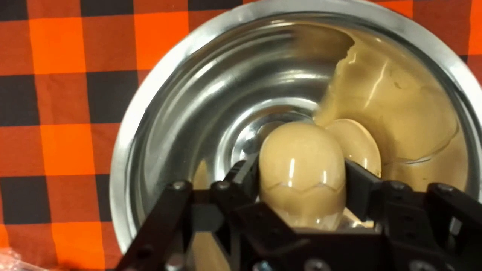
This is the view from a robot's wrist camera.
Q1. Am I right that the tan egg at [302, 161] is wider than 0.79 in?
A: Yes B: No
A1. A

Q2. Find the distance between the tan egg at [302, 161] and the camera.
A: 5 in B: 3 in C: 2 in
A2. A

